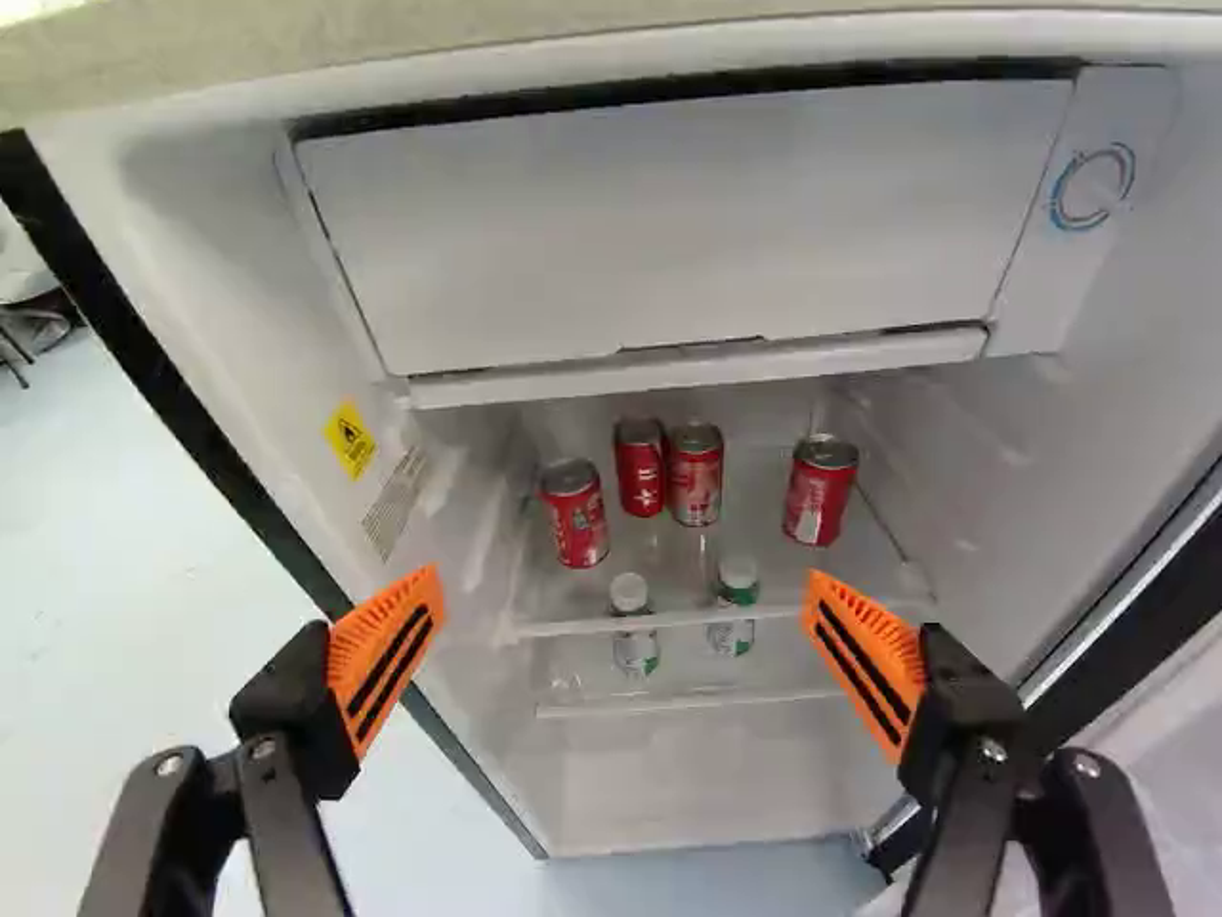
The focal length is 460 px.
Width-wise, the red can at [821, 478] comes in at 0.054 metres.
Width-wise, the Coca-Cola can at [569, 488] comes in at 0.049 metres.
In this image, the depth of the yellow warning label is roughly 0.225 metres.
Measured end to end, the red can at [821, 478] is approximately 0.108 metres.
